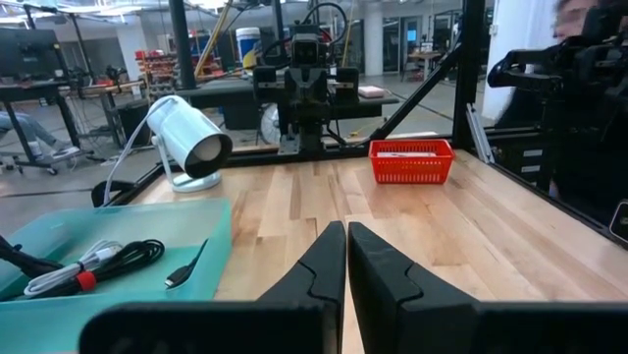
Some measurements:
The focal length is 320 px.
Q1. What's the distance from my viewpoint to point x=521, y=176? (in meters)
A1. 0.970

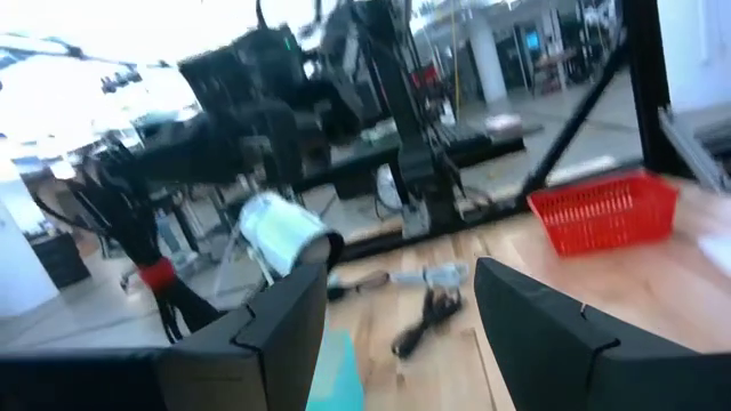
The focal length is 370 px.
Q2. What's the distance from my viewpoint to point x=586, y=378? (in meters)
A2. 0.061

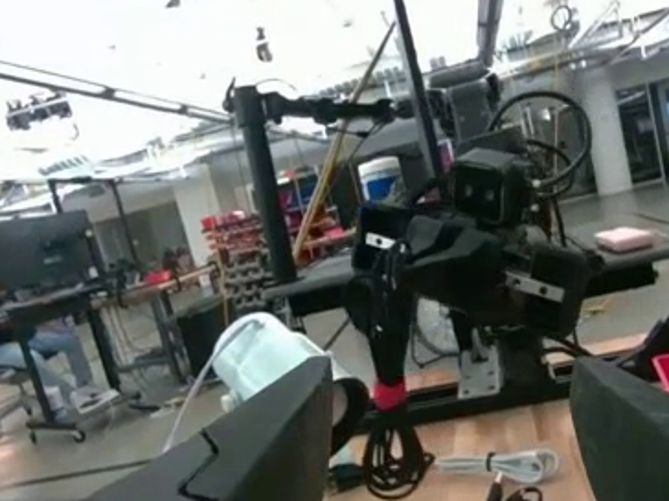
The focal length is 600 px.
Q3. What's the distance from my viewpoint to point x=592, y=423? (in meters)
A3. 0.091

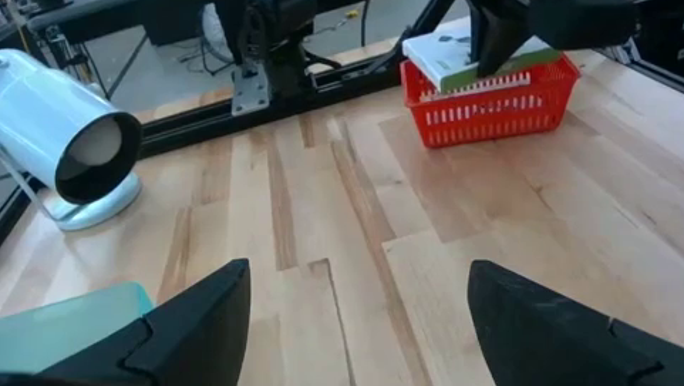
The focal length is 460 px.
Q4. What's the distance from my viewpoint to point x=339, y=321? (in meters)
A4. 0.352

